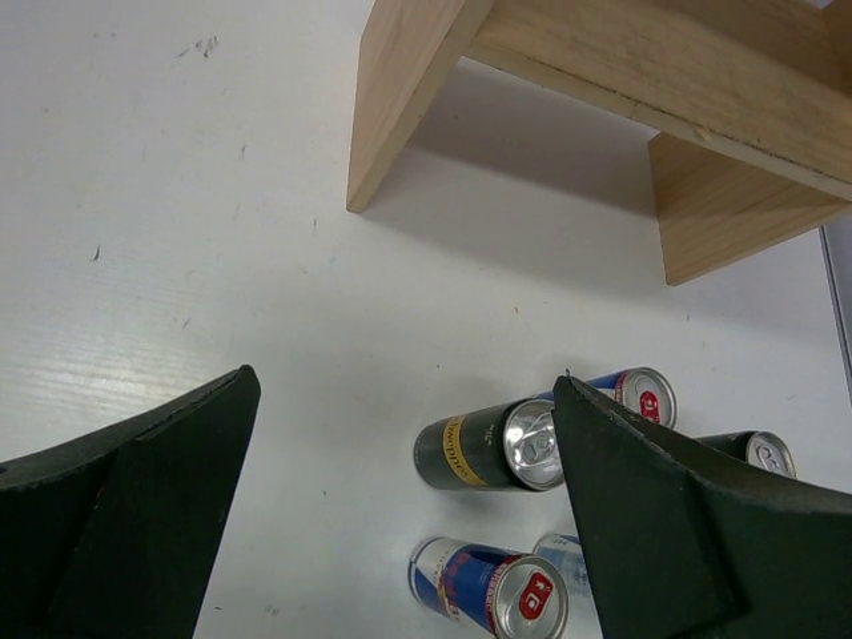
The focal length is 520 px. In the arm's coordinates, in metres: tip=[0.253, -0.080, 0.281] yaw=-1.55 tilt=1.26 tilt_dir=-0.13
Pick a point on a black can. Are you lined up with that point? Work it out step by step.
Black can: pixel (764, 451)
Where the gripper would land if it went straight down: (264, 458)
Gap right in the picture ~ 0.336 m
Gap up in the picture ~ 0.009 m
Picture right, in the arm's axes = (cos(yaw), sin(yaw)) = (cos(-1.55), sin(-1.55)) = (0.021, -1.000)
Picture up, in the arm's axes = (-sin(yaw), cos(yaw)) = (1.000, 0.021)
Move = gap right * picture right + gap up * picture up = 0.336 * (0.021, -1.000) + 0.009 * (1.000, 0.021) = (0.016, -0.336) m
New position = tip + move = (0.253, -0.080) + (0.016, -0.336) = (0.269, -0.416) m
Length of the move = sqrt(0.016**2 + (-0.336)**2) = 0.336 m
Lined up (within 0.02 m)? 0.336 >= 0.02, so no
